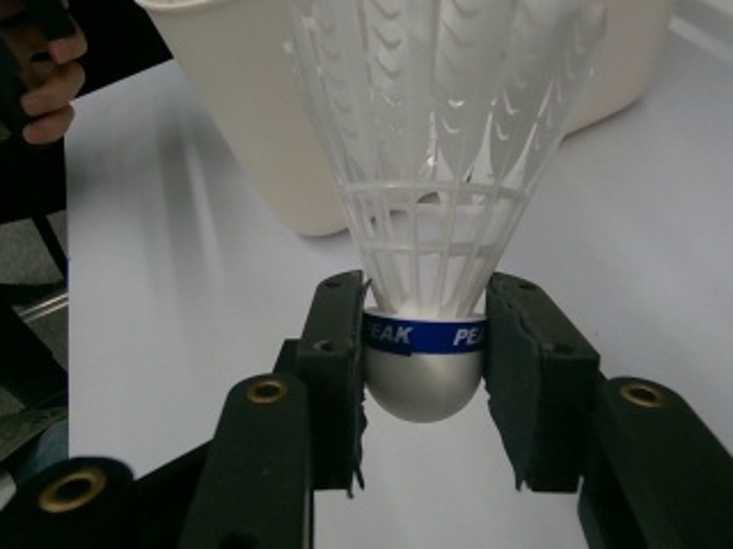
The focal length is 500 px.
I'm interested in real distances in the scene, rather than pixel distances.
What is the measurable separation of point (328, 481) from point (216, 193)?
0.30m

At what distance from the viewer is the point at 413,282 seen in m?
0.08

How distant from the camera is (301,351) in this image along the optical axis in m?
0.07

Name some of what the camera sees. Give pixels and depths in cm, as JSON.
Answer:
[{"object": "tub", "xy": [269, 138], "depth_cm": 22.5}, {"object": "shuttlecock", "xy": [429, 229], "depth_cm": 7.7}]

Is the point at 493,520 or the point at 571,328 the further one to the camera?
the point at 493,520

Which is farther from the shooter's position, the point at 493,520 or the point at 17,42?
the point at 17,42

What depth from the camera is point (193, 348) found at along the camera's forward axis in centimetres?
27.5

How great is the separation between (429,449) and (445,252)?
159 mm

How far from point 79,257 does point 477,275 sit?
0.34 metres

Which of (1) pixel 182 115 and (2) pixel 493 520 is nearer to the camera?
(2) pixel 493 520

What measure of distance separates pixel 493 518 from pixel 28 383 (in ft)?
1.70

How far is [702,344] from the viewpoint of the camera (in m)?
0.21

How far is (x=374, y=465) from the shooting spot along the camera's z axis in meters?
0.22

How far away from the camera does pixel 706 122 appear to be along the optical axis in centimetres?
28.2

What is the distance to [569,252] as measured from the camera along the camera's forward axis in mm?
254

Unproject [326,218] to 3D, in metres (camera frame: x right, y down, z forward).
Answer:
(-0.022, -0.031, 0.276)

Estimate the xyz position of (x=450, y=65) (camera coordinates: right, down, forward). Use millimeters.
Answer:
(11, -29, 67)

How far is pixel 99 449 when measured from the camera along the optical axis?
25.4 centimetres
